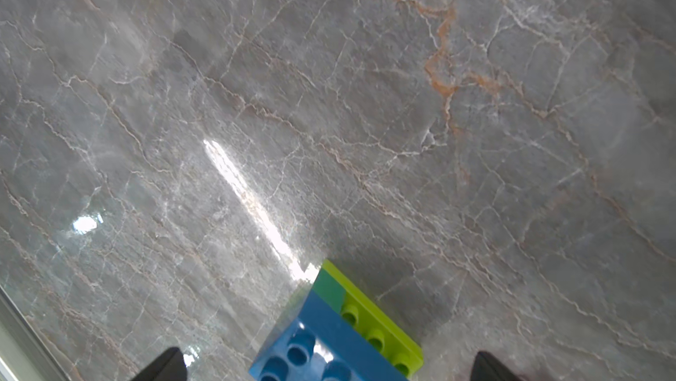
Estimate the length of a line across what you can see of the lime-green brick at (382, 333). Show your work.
Physical size: about 6.3 cm
Edges: (319, 273), (419, 368)
Size in the image = sqrt((419 - 319)^2 + (368 - 273)^2) = 138 px
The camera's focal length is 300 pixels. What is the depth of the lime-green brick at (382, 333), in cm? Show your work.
Depth = focal length * physical size / size in the image = 300 * 6.3 / 138 = 13.7 cm
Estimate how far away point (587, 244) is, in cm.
12.4
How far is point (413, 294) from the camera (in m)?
0.143
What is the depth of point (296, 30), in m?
0.130
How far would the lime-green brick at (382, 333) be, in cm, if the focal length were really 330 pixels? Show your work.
Depth = focal length * physical size / size in the image = 330 * 6.3 / 138 = 15.1 cm
